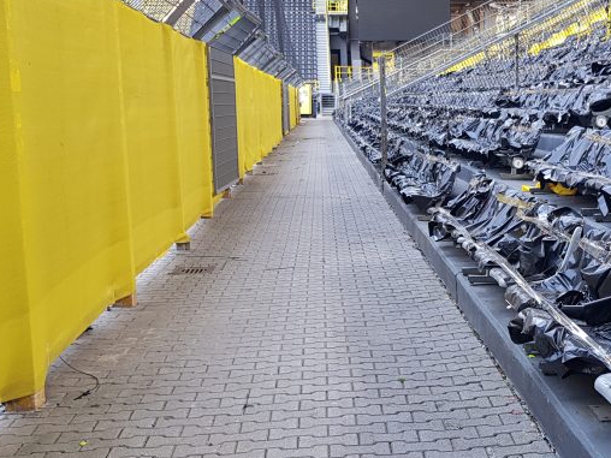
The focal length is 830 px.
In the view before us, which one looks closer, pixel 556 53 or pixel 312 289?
pixel 312 289

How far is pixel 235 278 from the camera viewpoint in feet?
24.1

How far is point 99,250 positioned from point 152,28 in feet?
9.23

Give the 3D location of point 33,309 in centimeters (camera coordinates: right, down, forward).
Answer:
(-127, 39, 414)

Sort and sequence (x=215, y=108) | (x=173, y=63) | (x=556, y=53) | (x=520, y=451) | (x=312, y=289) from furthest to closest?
1. (x=556, y=53)
2. (x=215, y=108)
3. (x=173, y=63)
4. (x=312, y=289)
5. (x=520, y=451)

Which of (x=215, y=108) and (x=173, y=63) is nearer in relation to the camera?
(x=173, y=63)

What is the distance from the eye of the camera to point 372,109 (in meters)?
30.2

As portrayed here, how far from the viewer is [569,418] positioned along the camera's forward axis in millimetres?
3103

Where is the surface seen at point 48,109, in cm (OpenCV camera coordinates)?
(-131, -61, 459)

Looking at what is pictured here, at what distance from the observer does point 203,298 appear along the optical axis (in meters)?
6.61

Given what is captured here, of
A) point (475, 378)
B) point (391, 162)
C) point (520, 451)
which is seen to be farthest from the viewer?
point (391, 162)

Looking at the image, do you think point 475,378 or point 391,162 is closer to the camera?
point 475,378

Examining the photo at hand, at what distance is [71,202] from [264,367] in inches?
56.0

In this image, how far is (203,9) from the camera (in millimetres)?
10014

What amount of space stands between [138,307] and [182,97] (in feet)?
10.2

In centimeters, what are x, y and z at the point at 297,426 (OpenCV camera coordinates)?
(-3, 91, 384)

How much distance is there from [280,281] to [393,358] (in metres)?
2.45

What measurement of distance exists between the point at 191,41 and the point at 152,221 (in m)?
3.11

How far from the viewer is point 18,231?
13.2ft

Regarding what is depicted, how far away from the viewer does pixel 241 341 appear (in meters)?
5.34

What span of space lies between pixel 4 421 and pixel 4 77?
1.58 metres

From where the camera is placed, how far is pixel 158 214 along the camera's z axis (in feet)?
24.4

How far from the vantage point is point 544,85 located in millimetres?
12772
